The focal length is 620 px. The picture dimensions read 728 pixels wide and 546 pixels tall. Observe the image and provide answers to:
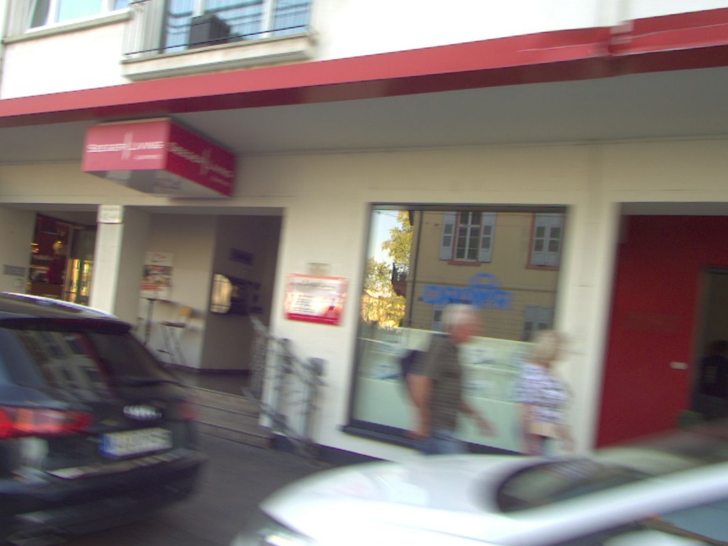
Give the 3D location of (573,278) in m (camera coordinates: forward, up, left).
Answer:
(5.90, -0.07, -1.86)

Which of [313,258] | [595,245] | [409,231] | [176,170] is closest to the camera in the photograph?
[595,245]

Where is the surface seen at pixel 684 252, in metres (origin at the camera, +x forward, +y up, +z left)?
(7.37, 0.19, -3.48)

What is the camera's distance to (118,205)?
8255 mm

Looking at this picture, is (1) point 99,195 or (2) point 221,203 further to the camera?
(1) point 99,195

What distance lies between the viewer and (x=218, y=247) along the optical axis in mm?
10099

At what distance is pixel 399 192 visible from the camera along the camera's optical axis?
6.62 m

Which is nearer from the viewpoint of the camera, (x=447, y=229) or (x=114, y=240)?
(x=114, y=240)

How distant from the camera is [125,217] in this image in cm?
822

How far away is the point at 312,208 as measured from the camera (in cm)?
701

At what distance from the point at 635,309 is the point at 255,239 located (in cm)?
626

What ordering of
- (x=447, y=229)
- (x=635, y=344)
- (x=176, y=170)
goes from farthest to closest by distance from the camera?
1. (x=447, y=229)
2. (x=635, y=344)
3. (x=176, y=170)

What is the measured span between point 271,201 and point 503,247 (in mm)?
5918

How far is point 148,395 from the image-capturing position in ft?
11.2

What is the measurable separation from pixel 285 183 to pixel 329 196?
0.61 metres

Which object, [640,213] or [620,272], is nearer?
[640,213]

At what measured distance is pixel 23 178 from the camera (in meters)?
9.14

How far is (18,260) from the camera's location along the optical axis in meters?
9.89

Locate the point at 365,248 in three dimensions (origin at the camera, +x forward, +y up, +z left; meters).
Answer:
(6.74, 0.25, 0.00)

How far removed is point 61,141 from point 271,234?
445cm

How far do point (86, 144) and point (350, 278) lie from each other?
331 centimetres

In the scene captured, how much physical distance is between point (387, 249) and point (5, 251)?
6284 millimetres

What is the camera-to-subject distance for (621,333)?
752 centimetres
